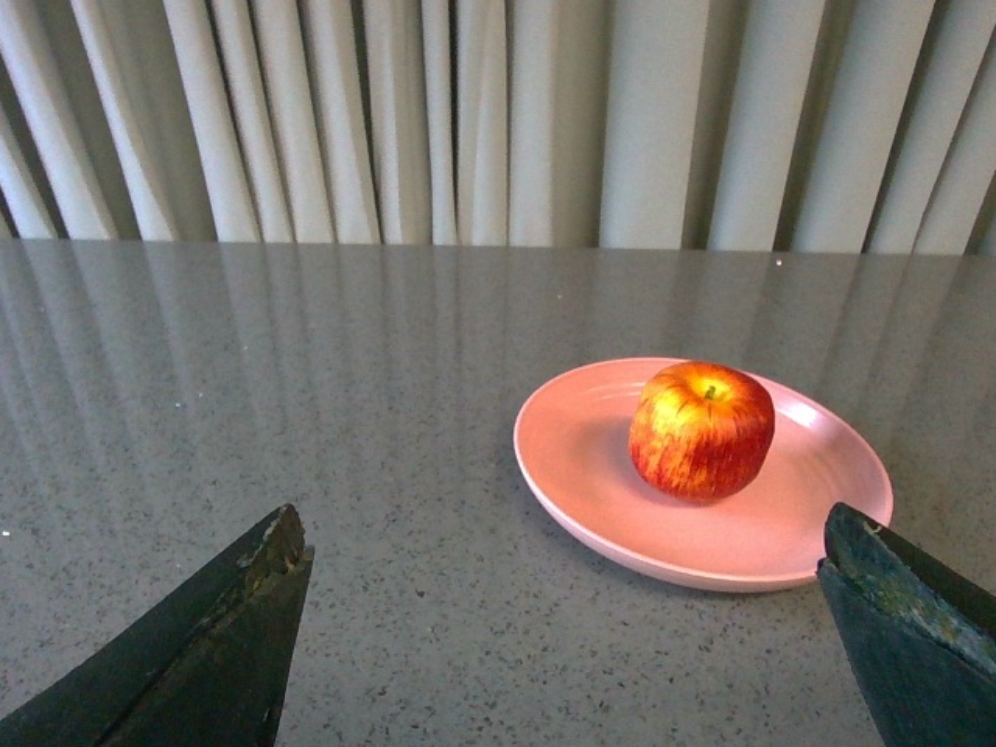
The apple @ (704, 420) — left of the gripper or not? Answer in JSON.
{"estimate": false}
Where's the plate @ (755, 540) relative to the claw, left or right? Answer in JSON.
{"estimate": "right"}
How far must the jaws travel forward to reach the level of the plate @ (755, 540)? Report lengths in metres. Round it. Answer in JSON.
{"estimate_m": 0.15}
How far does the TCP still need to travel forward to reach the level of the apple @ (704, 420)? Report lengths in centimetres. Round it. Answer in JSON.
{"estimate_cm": 17}
